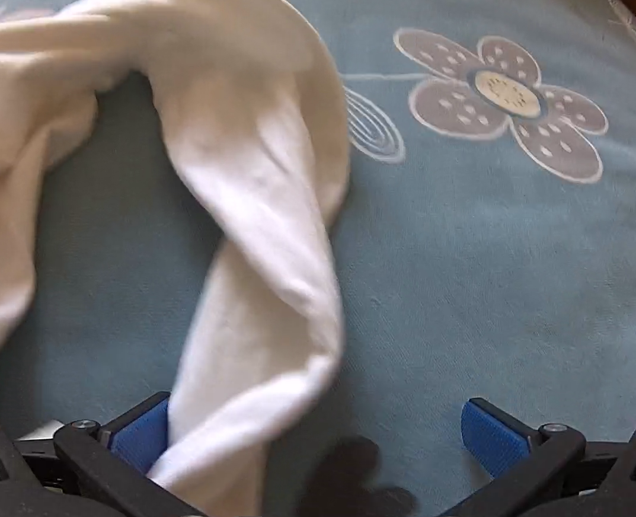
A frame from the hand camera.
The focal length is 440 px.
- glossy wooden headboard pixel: not visible
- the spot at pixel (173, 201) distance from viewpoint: 18.0 centimetres
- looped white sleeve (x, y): (267, 175)
